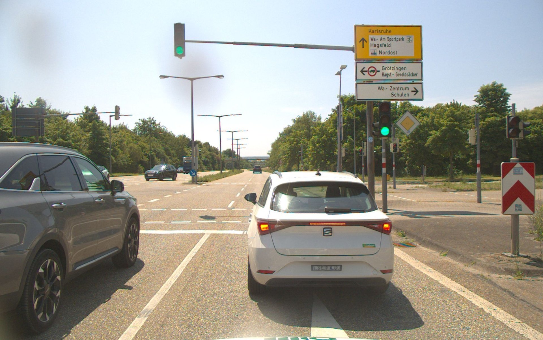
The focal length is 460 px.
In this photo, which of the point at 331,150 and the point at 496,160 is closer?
the point at 496,160

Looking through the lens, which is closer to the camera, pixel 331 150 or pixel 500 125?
pixel 500 125

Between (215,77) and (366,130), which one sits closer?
(215,77)

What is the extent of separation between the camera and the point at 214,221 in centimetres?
1259

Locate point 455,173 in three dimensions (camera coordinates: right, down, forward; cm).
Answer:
(2263, 72, 5748)

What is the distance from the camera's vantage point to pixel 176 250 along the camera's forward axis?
27.5 ft

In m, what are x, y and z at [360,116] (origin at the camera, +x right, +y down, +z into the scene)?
(11.33, -6.46, 61.37)

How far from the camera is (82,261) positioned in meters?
5.00

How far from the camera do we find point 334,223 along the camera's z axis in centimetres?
481

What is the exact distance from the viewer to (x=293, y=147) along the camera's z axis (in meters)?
71.9

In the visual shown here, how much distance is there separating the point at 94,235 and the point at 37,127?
39.3 m

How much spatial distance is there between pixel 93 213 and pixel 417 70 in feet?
47.5

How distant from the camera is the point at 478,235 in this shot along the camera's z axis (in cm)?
902

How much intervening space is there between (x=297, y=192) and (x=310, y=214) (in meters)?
0.61

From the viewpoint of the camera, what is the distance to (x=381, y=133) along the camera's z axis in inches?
588

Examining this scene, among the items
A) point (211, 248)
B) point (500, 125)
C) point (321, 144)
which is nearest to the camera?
point (211, 248)

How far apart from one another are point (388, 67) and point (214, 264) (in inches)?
478

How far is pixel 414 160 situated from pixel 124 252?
5596cm

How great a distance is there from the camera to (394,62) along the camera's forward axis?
17032 mm

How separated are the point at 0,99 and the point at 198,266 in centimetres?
6878

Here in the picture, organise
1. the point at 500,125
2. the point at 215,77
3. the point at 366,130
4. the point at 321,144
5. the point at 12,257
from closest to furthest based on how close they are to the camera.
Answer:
the point at 12,257 → the point at 215,77 → the point at 500,125 → the point at 366,130 → the point at 321,144

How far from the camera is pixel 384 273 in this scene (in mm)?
4827

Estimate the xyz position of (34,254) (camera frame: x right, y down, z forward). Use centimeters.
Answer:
(-210, 73, 398)
